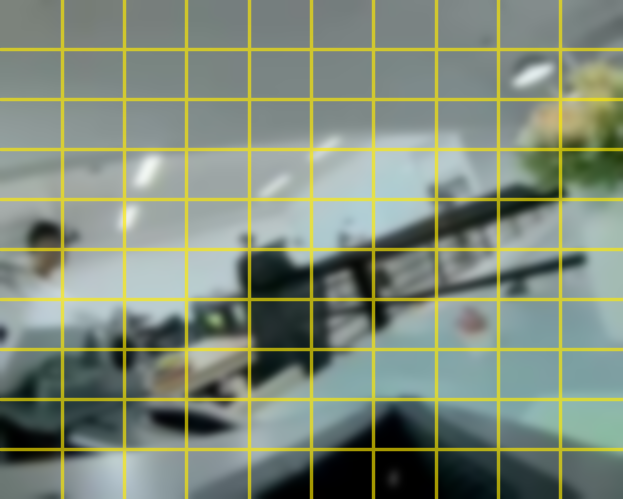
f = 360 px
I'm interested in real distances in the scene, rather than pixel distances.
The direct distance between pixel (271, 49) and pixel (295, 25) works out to 1.2 feet.
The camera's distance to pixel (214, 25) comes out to 9.0 feet.
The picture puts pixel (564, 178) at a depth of 1.2 feet.
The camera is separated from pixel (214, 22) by 8.9 feet.
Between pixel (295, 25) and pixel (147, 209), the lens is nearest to pixel (295, 25).
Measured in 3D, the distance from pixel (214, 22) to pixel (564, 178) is 10.4 feet.
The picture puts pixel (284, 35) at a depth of 9.9 feet.
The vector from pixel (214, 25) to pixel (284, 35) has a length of 2.1 feet.
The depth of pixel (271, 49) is 9.8 feet.
